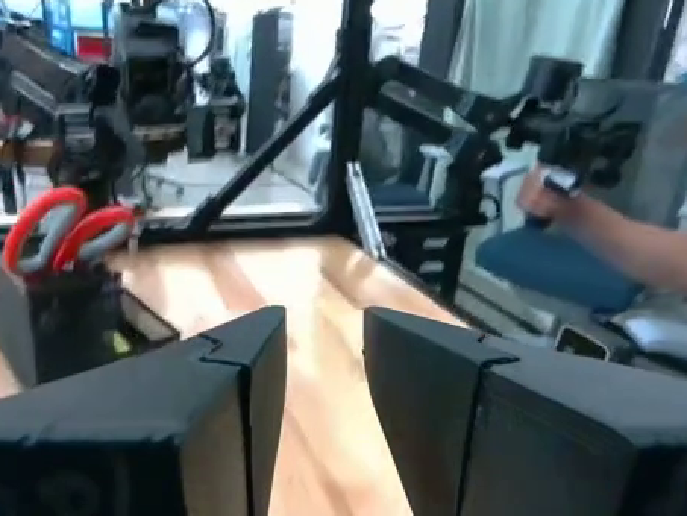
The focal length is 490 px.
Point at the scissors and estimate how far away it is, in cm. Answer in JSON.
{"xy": [82, 235], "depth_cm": 30.5}
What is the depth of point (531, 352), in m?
0.068
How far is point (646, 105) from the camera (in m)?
1.777
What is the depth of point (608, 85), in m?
1.862
